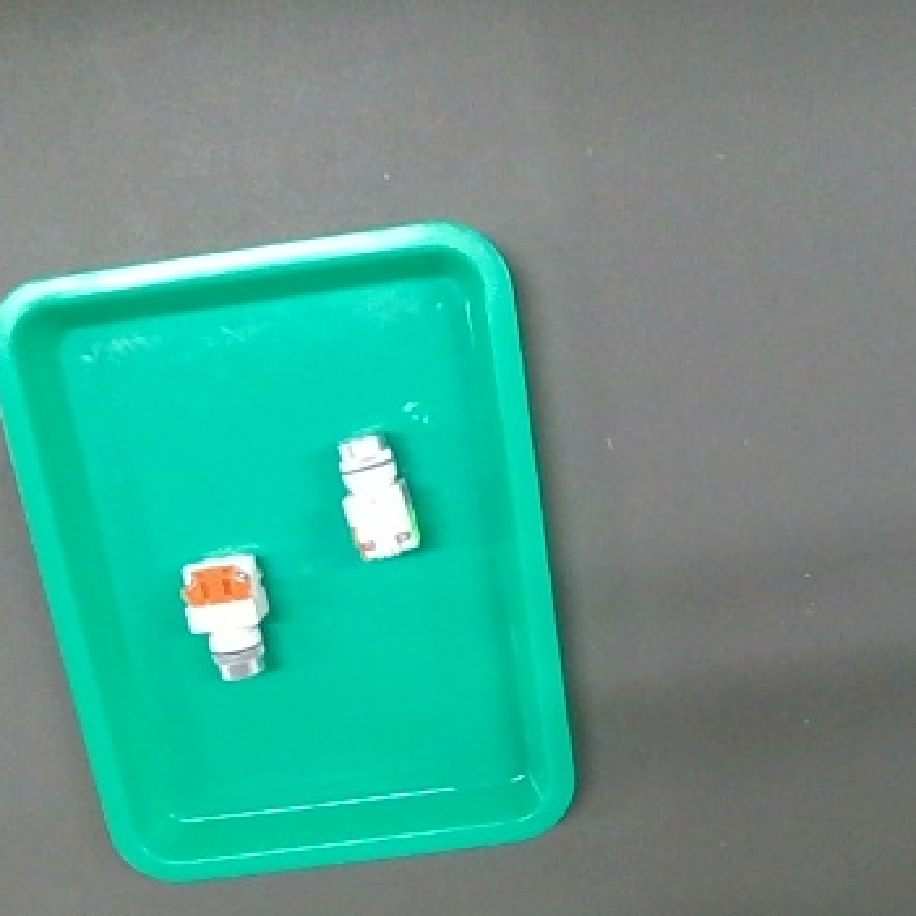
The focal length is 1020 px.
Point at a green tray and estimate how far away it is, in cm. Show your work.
Pixel: (71, 335)
Endpoints: (241, 252), (332, 864)
Apparent span = sqrt((332 - 241)^2 + (864 - 252)^2) = 619 px
Actual span: about 33.1 cm
Depth = focal length * actual span / apparent span = 1020 * 33.1 / 619 = 54.5 cm
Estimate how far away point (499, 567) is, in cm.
55.3
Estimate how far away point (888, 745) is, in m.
0.586
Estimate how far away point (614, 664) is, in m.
0.572
